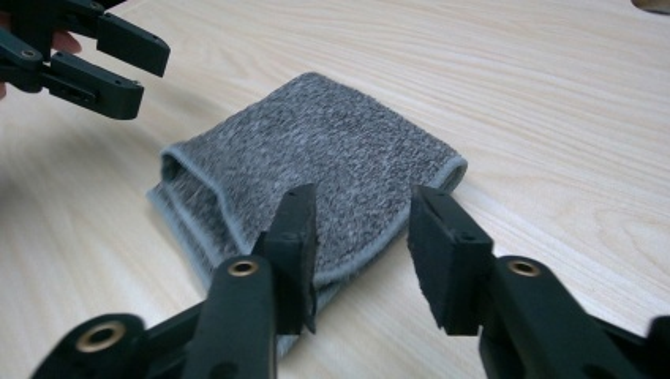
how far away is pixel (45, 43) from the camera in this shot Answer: Approximately 20.5 centimeters
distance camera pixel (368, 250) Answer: Approximately 16.3 centimeters
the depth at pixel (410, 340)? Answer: Approximately 15.7 centimeters
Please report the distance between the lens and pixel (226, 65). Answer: Approximately 32.6 centimeters
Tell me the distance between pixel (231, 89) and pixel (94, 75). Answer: Approximately 12.9 centimeters
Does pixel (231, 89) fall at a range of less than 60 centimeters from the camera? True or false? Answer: True
